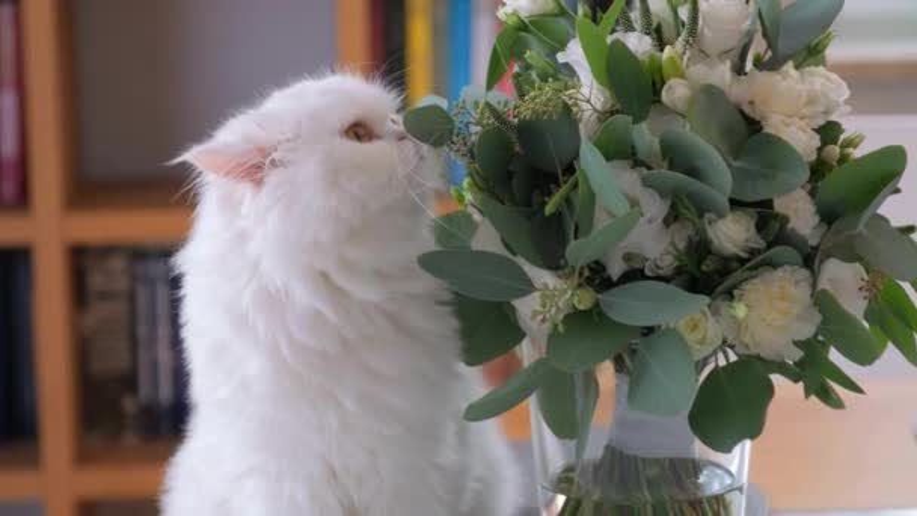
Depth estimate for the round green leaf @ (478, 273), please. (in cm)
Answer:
91 centimeters
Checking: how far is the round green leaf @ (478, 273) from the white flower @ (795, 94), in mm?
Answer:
195 millimeters
